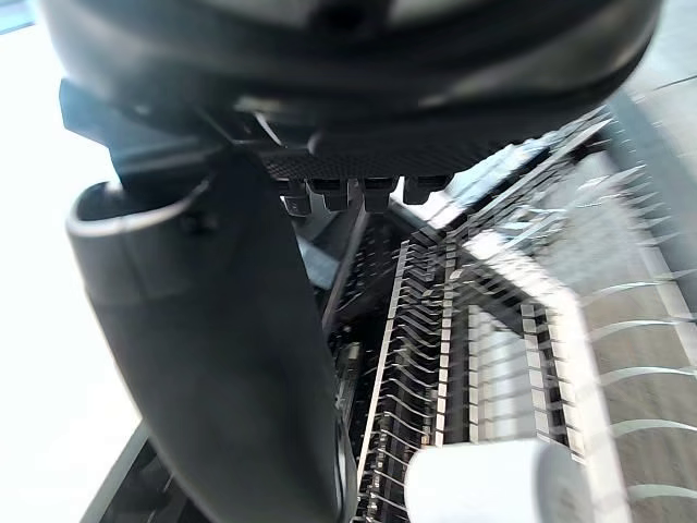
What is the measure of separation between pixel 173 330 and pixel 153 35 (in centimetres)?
4.2

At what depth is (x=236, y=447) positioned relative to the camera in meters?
0.063

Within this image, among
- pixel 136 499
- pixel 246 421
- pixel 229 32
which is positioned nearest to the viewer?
pixel 229 32

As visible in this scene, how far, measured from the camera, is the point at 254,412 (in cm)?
6.2

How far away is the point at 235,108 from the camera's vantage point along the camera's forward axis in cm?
5.0

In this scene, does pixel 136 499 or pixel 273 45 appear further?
pixel 136 499

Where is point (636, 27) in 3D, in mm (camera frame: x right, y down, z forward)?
(37, -32, 42)

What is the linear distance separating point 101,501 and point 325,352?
233 millimetres

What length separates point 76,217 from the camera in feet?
0.150

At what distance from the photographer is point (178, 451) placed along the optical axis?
0.205 feet

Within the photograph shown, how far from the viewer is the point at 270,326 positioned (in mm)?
61

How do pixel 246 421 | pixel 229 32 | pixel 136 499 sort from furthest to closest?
1. pixel 136 499
2. pixel 246 421
3. pixel 229 32

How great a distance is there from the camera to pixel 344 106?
0.165ft

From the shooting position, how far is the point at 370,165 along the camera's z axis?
8.0cm

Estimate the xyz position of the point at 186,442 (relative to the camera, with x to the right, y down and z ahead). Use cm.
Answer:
(-3.2, 3.3, 6.2)

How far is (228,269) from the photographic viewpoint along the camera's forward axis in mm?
55

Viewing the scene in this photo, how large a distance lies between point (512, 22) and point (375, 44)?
1.7cm

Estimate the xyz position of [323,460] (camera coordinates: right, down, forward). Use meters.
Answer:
(-0.007, 0.043, 0.074)

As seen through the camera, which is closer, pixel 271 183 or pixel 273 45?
pixel 273 45

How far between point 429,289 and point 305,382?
480mm

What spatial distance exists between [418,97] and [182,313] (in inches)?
1.97

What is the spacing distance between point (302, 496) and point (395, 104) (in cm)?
8.0
